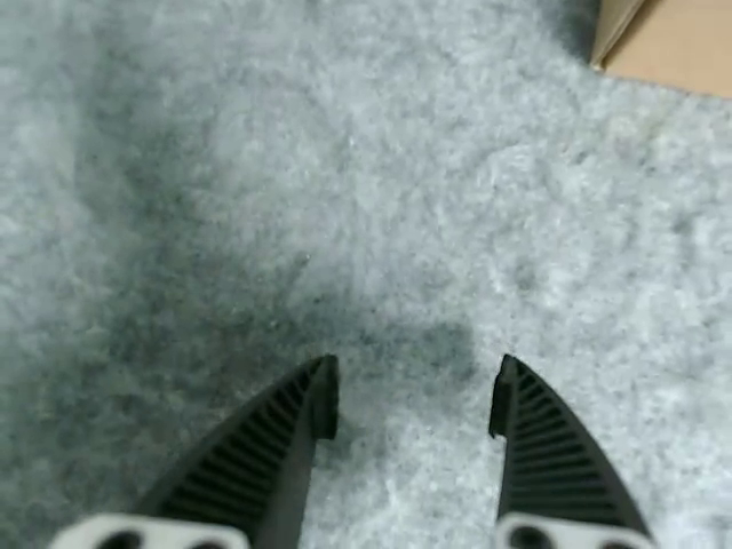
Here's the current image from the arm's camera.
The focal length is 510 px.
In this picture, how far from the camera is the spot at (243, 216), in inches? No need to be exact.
6 inches
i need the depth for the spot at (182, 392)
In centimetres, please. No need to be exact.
14 centimetres
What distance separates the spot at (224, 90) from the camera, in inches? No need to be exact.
6 inches
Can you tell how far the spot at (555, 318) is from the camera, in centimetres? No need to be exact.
14 centimetres
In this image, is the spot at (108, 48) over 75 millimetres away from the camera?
yes
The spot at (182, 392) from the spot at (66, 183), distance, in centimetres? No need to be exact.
7 centimetres
